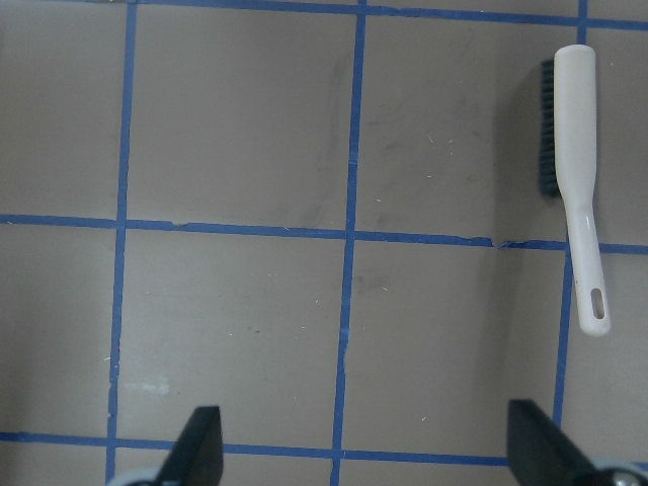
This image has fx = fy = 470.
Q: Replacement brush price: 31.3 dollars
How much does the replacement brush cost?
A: 31.3 dollars
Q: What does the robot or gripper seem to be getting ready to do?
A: Possibly pick up a brush
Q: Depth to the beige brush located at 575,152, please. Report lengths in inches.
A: Estimated at 17.6 in.
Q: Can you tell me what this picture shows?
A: A white brush with dark bristles lies on a grey tiled surface with blue lines, and two dark gripper tips show at the bottom edge.
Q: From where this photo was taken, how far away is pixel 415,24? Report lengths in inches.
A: Somewhere near 19.4 in.
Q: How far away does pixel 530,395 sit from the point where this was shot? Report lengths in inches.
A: 20.1 in.
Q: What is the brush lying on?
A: A grey tiled surface with blue lines
